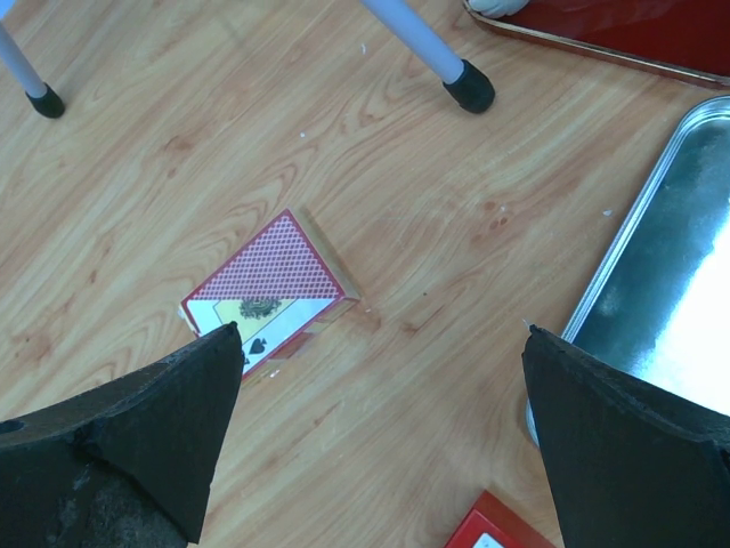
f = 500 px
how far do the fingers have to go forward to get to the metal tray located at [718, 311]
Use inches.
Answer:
1.9
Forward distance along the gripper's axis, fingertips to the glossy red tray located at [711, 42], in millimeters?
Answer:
154
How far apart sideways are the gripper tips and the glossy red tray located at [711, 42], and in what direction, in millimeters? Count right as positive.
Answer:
156
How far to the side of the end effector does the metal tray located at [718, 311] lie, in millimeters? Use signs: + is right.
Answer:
150
